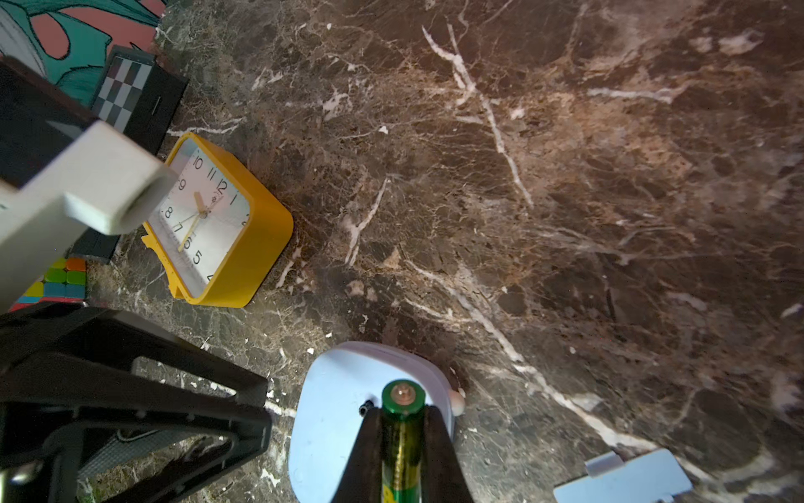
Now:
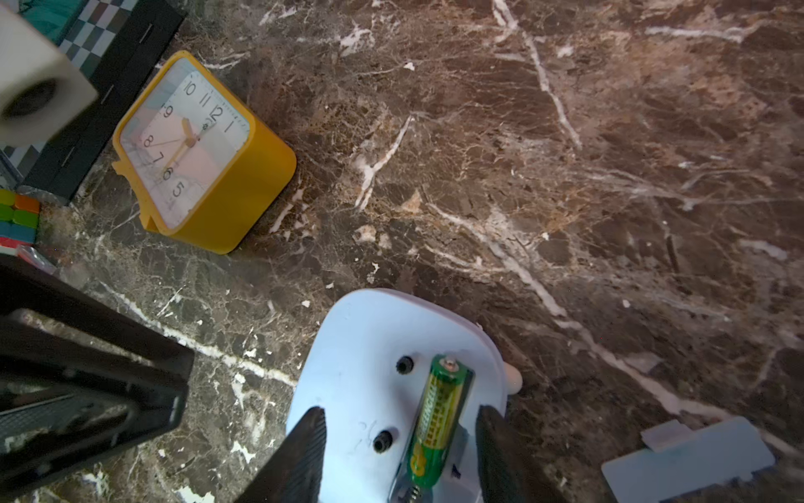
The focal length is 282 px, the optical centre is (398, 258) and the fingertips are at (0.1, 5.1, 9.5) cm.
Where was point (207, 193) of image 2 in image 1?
[222, 264]
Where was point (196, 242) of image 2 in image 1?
[216, 303]
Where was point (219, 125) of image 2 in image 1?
[225, 198]
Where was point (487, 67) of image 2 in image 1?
[450, 130]
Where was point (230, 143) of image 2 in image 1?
[236, 216]
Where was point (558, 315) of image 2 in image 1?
[517, 360]
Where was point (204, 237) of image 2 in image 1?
[222, 297]
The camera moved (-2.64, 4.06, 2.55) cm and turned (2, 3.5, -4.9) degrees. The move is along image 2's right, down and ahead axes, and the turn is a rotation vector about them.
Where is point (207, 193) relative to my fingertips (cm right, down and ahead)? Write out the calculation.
Same point in image 1: (222, 264)
Lens distortion: small
With the camera's turn undone = (222, 264) rotated by (-2, -3.5, 4.9) degrees = (197, 258)
Parallax in y = 258 - 193 = 65 px
Pixels from centre = 258 - 258 = 0 px
Depth = (focal length × move down - pixels from centre × move ahead) / parallax = (282 × 4.06 - 0 × 2.55) / 65 = (1144.92 - 0) / 65 = 1144.92 / 65 = 17.6 cm
Right of the camera ≈ -12.0 cm
Down from the camera ≈ -3.8 cm
Offset = (right, down, depth) - fingertips = (-12.0, -3.8, 17.6) - (0.1, 5.1, 9.5) = (-12.1, -8.9, 8.1) cm
Would the fingertips close on that exact spot? no
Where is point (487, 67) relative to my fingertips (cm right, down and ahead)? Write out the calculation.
Same point in image 1: (450, 130)
Lens distortion: small
With the camera's turn undone = (450, 130) rotated by (-2, -3.5, 4.9) degrees = (442, 147)
Parallax in y = 147 - 67 = 80 px
Pixels from centre = 147 - 258 = -111 px
Depth = (focal length × move down - pixels from centre × move ahead) / parallax = (282 × 4.06 - (-111) × 2.55) / 80 = (1144.92 - (-283.05)) / 80 = 1427.97 / 80 = 17.8 cm
Right of the camera ≈ 5.7 cm
Down from the camera ≈ -11.3 cm
Offset = (right, down, depth) - fingertips = (5.7, -11.3, 17.8) - (0.1, 5.1, 9.5) = (5.6, -16.4, 8.3) cm
Would the fingertips close on that exact spot? no
